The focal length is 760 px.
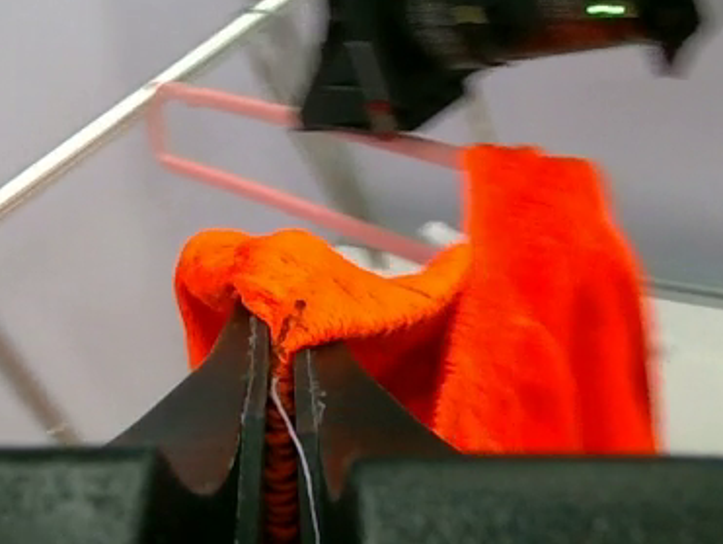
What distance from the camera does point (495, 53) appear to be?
303 mm

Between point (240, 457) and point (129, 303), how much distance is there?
0.854 m

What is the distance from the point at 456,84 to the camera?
34.5 centimetres

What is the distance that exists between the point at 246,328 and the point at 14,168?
718 mm

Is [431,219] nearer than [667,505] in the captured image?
No

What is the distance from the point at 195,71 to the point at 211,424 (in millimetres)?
509

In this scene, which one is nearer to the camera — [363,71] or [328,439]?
[328,439]

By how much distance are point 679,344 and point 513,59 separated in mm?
615

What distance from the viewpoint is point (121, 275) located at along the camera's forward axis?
0.875 m

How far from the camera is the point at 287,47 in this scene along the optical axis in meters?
0.962

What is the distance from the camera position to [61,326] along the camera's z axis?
82.0 cm

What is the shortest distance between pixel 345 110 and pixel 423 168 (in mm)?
699

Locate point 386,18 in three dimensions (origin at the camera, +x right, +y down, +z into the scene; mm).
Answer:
(11, -108, 318)

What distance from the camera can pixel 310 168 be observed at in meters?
1.123

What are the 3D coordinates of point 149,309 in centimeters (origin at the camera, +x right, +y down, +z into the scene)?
(-25.9, 4.5, 91.6)

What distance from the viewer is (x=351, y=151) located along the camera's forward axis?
1.125 metres

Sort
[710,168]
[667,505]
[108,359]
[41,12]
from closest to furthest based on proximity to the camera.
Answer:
[667,505]
[41,12]
[710,168]
[108,359]

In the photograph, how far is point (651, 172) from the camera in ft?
2.826

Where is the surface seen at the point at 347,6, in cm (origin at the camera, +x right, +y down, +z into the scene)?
(-0.6, -11.4, 32.1)

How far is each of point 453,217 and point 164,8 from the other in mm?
494

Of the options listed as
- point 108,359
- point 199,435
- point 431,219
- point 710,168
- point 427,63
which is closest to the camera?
point 199,435

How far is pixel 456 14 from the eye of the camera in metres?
0.300

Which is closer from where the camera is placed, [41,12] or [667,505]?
[667,505]
